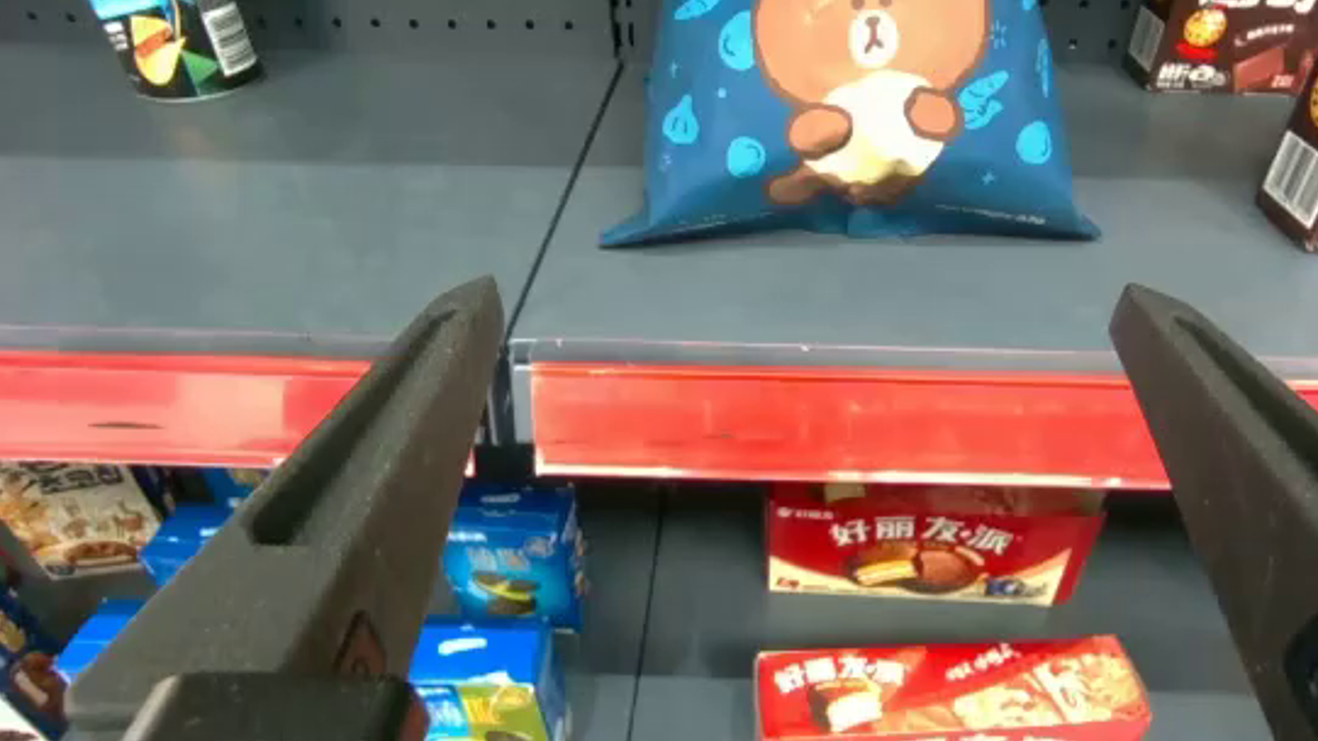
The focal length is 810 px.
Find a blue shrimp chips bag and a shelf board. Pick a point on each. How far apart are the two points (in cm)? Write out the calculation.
Blue shrimp chips bag: pixel (853, 115), depth ~ 28.2 cm
Shelf board: pixel (702, 366), depth ~ 28.1 cm
Gap across the image ~ 10.3 cm
Depth gap = 28.2 - 28.1 = 0.1 cm
Straight-line distance = sqrt(gap across the image**2 + depth gap**2) = sqrt(10.3**2 + 0.1**2) = 10.3 cm
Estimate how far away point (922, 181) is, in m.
0.301
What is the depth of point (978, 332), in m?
0.290
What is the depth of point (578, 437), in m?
0.283
